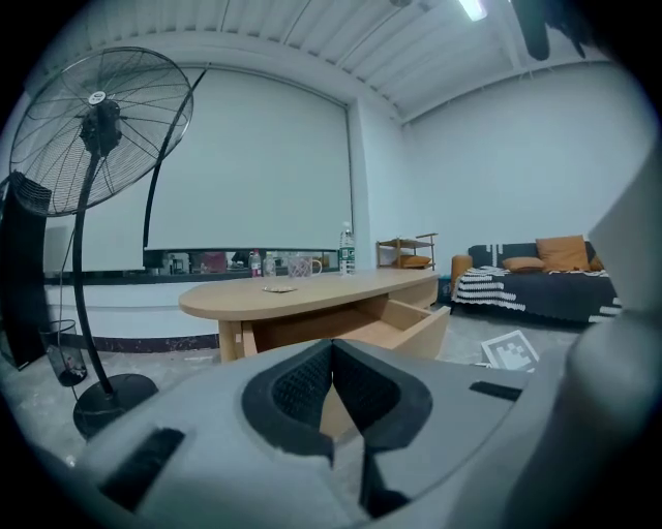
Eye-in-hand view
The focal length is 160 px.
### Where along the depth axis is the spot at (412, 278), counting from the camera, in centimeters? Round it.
about 50 cm

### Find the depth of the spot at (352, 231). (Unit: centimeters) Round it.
about 164 cm

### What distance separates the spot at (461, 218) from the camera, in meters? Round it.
about 1.56 m

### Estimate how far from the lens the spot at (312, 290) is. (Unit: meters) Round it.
about 0.35 m

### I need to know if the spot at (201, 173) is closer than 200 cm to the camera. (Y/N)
Y

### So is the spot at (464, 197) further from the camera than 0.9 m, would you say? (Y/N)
Y

